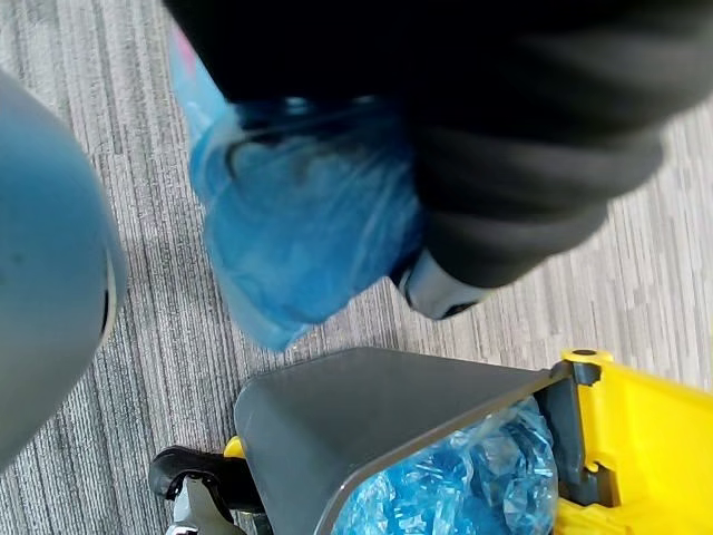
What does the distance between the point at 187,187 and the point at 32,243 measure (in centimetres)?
44.2

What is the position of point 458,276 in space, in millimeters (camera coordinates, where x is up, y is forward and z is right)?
(0, 79, 21)

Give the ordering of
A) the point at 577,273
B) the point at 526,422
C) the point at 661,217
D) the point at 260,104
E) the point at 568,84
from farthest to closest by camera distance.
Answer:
the point at 661,217, the point at 577,273, the point at 526,422, the point at 260,104, the point at 568,84

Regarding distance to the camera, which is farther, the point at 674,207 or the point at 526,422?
the point at 674,207

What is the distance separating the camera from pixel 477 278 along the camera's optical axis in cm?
7.7

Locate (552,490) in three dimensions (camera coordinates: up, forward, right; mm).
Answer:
(-195, 308, 168)

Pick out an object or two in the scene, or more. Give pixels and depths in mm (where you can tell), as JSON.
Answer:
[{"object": "crumpled blue bag", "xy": [300, 233], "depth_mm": 87}, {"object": "trash can", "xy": [368, 417]}]

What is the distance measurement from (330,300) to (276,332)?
0.03m

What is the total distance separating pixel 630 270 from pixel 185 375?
1.30 meters

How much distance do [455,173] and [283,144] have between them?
0.138 feet

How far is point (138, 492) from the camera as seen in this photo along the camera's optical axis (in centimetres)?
48.8

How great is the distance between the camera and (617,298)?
3.497 feet

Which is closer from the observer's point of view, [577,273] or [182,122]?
[182,122]

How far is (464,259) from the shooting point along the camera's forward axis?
0.242 ft

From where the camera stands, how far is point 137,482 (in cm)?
48.8

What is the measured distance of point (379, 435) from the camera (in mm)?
240

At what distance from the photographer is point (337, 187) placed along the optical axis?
81 mm

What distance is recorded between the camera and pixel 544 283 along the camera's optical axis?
2.949 feet
